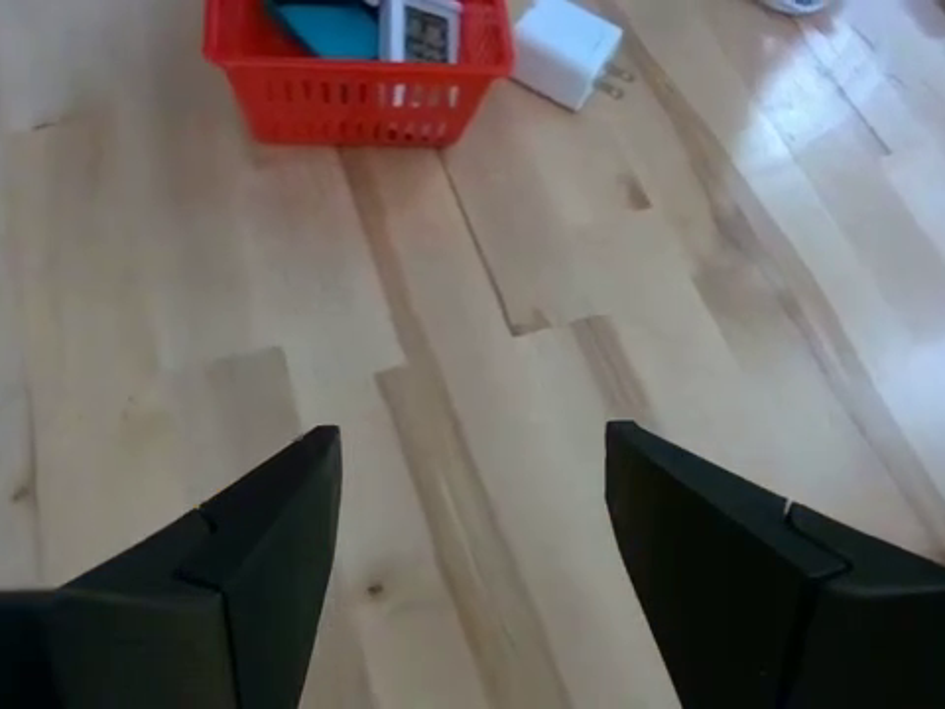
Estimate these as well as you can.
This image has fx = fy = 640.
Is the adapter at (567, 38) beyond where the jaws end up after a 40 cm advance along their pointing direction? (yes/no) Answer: no
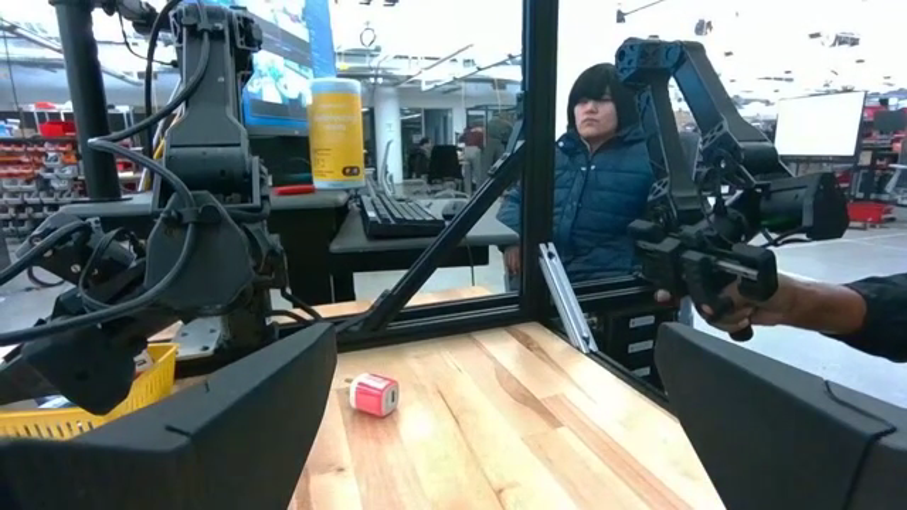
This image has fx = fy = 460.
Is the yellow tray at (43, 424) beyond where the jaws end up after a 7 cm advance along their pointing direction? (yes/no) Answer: yes
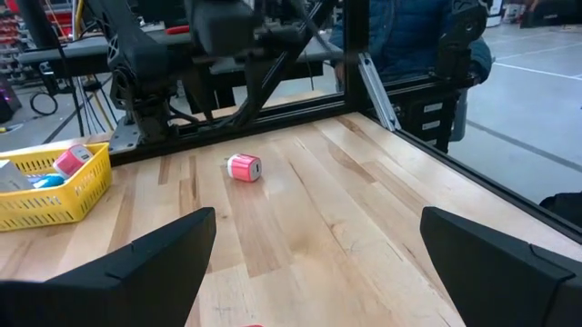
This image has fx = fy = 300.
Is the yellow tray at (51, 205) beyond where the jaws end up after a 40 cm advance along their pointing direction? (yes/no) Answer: no
